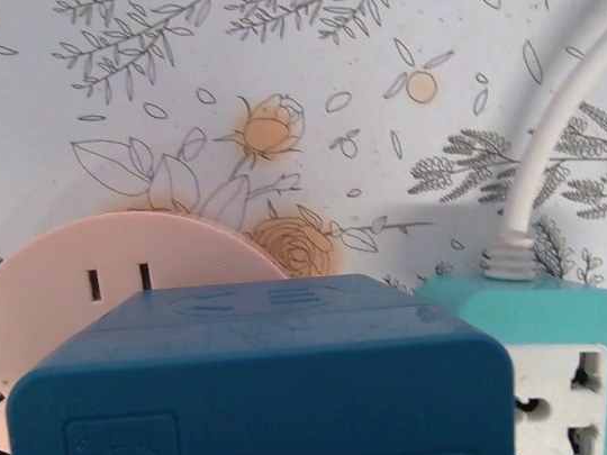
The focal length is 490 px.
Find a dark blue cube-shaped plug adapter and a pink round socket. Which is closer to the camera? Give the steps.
Dark blue cube-shaped plug adapter: at (280, 409), depth ≈ 5.6 cm
Pink round socket: at (84, 266), depth ≈ 13.3 cm
Compare the depths: 5.6 < 13.3
Closer to the camera: dark blue cube-shaped plug adapter
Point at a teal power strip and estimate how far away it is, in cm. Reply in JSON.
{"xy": [544, 311], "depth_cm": 12.1}
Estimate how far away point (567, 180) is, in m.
0.149
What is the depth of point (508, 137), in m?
0.148
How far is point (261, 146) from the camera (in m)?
0.146
